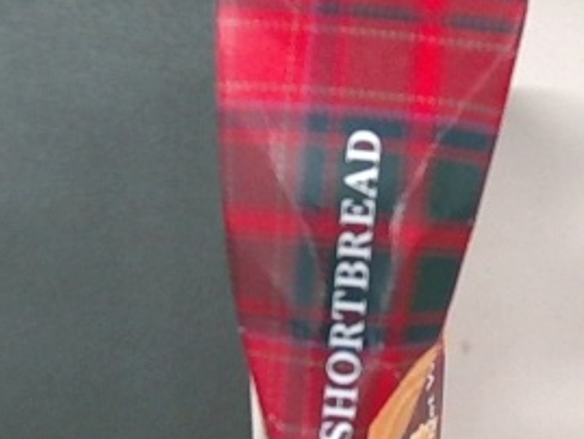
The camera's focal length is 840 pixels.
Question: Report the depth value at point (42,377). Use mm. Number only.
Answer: 287

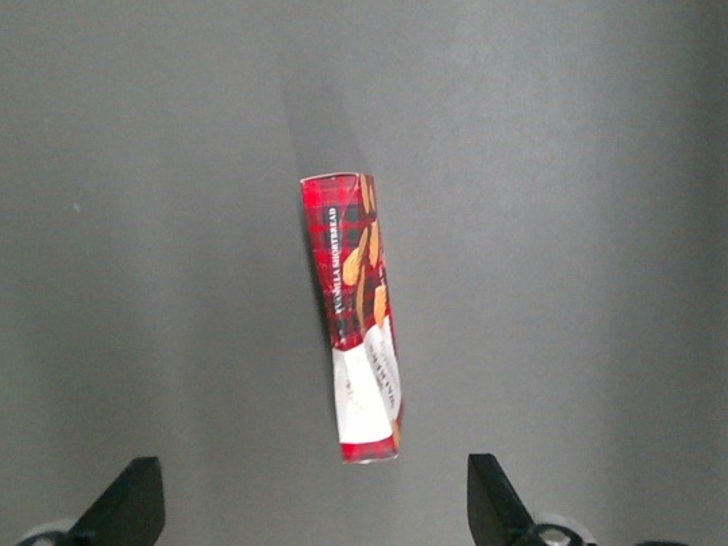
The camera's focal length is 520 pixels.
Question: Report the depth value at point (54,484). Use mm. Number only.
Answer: 524

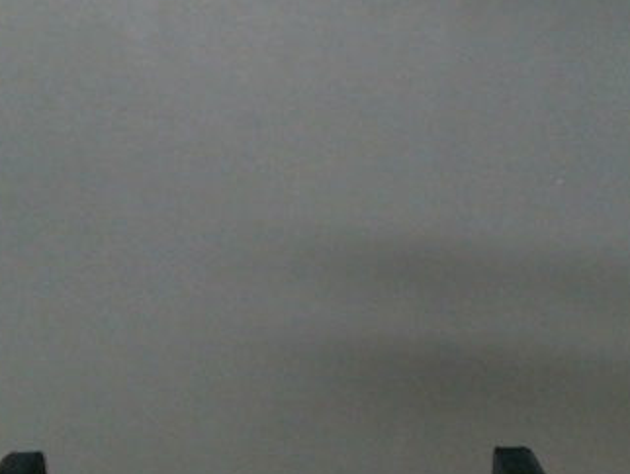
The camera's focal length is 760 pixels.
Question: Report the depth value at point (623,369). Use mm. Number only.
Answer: 569

